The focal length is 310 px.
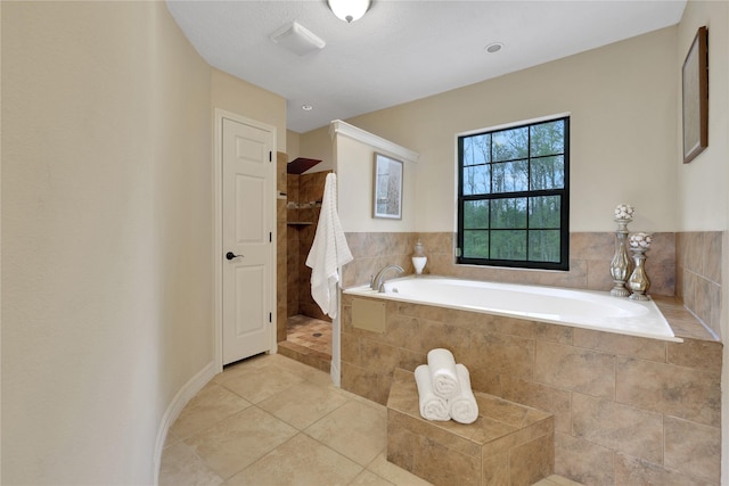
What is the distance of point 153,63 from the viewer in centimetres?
145

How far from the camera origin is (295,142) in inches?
164

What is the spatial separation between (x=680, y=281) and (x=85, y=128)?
301 centimetres

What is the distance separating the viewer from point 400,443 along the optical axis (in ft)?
5.15

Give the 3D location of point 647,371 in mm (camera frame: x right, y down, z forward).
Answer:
(1255, 571, 1354)

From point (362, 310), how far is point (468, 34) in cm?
211

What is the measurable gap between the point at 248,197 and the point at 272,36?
4.22 feet

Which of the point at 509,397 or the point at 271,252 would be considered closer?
the point at 509,397

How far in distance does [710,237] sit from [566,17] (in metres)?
1.59

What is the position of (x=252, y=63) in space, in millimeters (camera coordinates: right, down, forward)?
(-918, -1472, 2498)

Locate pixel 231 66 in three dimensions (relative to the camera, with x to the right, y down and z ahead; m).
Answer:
(-1.11, -1.48, 2.56)

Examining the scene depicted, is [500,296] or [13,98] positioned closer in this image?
[13,98]

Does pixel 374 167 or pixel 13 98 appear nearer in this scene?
pixel 13 98

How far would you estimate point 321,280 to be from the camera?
2.32 m

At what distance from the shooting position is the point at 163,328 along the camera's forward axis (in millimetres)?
1747

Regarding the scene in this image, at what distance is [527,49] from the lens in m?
2.36

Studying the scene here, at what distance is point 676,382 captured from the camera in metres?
1.30

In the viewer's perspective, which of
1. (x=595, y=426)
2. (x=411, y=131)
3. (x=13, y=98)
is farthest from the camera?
(x=411, y=131)

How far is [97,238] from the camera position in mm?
720

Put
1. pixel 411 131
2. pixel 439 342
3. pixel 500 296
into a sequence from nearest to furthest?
pixel 439 342, pixel 500 296, pixel 411 131

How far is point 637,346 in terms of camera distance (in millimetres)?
1377

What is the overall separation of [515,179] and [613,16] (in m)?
1.24

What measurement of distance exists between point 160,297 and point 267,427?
1005mm
